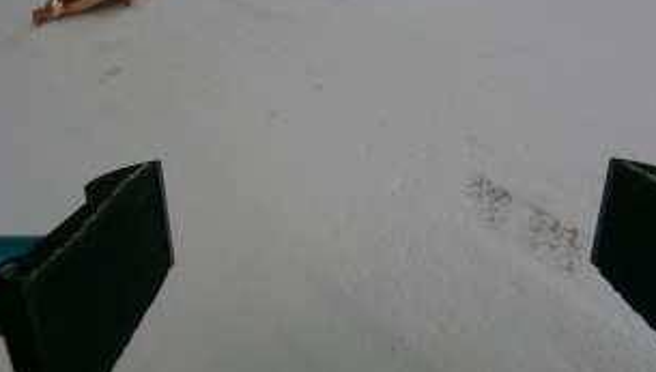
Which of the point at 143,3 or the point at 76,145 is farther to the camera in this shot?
the point at 143,3

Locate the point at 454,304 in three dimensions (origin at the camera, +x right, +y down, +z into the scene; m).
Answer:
(0.044, 0.041, 0.164)

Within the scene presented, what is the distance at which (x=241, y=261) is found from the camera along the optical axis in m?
0.182

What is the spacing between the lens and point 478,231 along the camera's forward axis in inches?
7.18

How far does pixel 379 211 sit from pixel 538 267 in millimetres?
63

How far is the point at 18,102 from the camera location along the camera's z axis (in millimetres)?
263

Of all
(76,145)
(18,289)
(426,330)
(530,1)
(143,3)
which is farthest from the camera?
(143,3)

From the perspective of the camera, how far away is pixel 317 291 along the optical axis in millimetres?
171

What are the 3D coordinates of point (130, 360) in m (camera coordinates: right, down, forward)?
(-0.066, 0.058, 0.160)

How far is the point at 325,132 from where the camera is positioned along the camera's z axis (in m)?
0.227

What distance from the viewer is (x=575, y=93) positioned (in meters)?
0.232

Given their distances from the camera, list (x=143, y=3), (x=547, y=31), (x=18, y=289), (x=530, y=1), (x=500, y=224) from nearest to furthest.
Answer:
(x=18, y=289)
(x=500, y=224)
(x=547, y=31)
(x=530, y=1)
(x=143, y=3)

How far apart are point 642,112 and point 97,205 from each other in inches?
9.43

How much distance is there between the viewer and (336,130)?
227 millimetres

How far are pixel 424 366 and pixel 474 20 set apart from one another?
0.215 m

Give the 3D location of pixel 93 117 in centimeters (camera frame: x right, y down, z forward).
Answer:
(-12.6, -3.7, 24.9)

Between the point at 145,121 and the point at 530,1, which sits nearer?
the point at 145,121

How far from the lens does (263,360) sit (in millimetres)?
156

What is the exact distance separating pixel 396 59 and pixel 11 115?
8.50 inches

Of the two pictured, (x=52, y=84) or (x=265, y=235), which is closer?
(x=265, y=235)

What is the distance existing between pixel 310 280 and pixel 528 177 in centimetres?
10.2

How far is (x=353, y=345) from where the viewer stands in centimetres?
15.7

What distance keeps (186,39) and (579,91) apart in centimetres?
23.0
